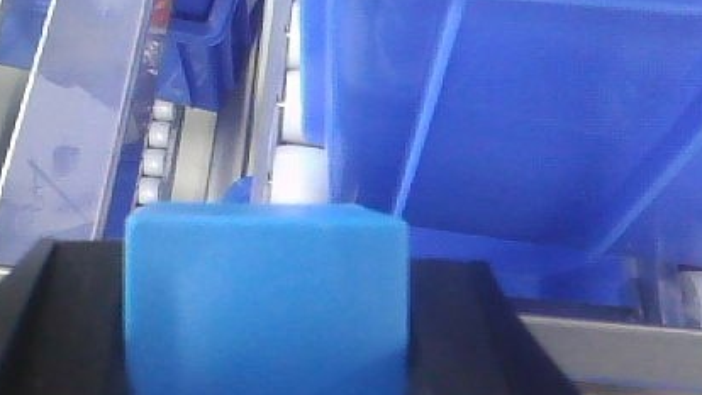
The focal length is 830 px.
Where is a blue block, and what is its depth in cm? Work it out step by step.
Pixel: (265, 314)
Edge pixels: (127, 354), (405, 359)
Apparent span = √((405 - 127)² + (359 - 354)²) = 278 px
True span ≈ 3.3 cm
Depth = focal length × true span / apparent span = 830 × 3.3 / 278 = 9.9 cm
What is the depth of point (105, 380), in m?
0.092
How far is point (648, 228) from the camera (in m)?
0.283
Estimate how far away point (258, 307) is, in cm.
9.9
